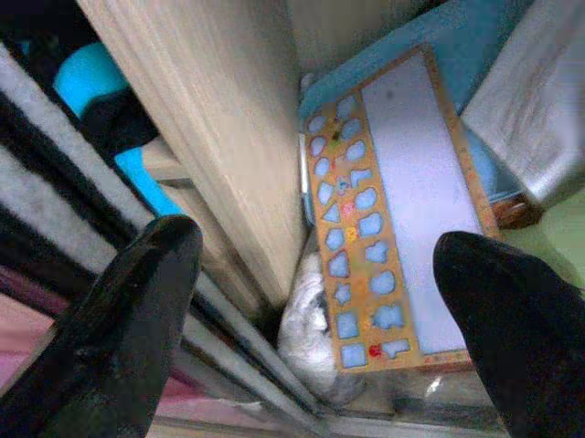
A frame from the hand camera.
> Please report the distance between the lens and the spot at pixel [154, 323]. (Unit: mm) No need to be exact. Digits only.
72
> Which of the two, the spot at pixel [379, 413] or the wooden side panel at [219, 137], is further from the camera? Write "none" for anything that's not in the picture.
spot at pixel [379, 413]
